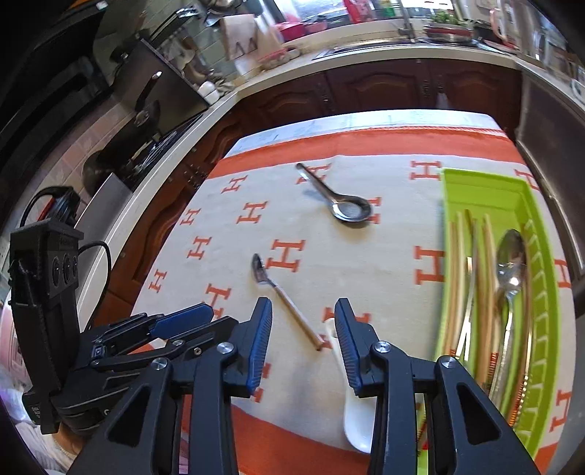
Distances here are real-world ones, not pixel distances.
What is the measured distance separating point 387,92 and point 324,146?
59.8 cm

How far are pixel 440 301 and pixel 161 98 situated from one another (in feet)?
4.082

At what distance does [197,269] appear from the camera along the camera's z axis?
387 mm

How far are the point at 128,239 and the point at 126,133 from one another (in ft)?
1.691

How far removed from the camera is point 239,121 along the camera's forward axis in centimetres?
95.2

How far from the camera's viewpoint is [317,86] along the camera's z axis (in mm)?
811

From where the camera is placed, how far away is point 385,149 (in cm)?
38.1

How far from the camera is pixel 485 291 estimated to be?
0.174m

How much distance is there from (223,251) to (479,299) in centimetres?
38.9

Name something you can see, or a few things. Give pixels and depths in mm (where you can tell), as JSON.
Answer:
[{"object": "white ceramic spoon", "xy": [357, 420]}, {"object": "green tray", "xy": [483, 186], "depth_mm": 218}]

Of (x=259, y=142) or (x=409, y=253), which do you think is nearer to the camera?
(x=409, y=253)

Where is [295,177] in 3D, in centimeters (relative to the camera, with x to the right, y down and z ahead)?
(-1.3, -13.5, 42.8)

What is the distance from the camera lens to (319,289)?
27.0cm

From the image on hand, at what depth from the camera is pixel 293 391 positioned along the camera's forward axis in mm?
206

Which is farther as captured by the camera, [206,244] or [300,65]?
[300,65]

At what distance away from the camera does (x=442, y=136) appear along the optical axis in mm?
352

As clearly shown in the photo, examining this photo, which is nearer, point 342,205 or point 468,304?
point 468,304

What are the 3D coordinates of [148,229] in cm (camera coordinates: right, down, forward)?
(-47.9, -5.4, 57.8)
